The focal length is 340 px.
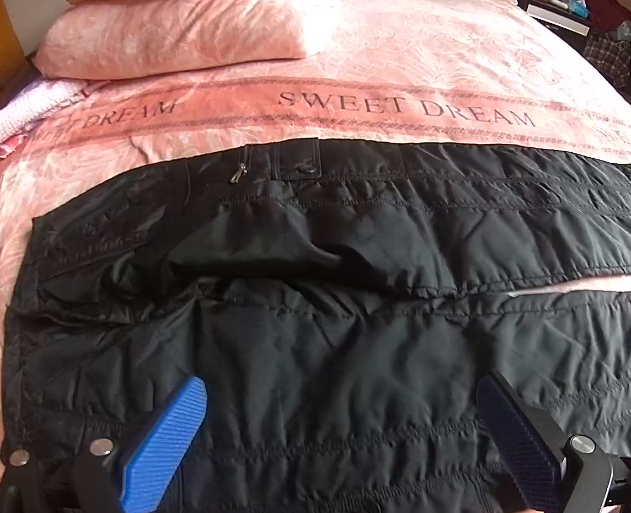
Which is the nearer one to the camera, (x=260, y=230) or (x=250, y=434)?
(x=250, y=434)

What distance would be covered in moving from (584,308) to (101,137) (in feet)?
2.298

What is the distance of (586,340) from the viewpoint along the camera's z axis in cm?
24.2

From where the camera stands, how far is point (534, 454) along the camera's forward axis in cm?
6.2

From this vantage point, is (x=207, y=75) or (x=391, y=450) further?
(x=207, y=75)

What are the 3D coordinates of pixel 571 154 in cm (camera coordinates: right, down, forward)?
(36.8, -15.6, 37.2)

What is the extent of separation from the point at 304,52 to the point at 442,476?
0.630 meters

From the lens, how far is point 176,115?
45.3 centimetres

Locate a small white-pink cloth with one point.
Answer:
(33,108)

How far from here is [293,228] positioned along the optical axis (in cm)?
27.8

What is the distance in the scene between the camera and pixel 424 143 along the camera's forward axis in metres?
0.382

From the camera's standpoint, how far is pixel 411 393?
0.237 metres

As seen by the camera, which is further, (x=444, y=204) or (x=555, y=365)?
(x=444, y=204)

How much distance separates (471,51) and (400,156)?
0.448m

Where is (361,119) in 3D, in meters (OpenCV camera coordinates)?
(0.059, -0.184, 0.425)

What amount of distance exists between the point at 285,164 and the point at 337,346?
19.9 centimetres

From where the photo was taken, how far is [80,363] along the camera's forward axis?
0.243 metres

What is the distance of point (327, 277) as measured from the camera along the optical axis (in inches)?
10.76
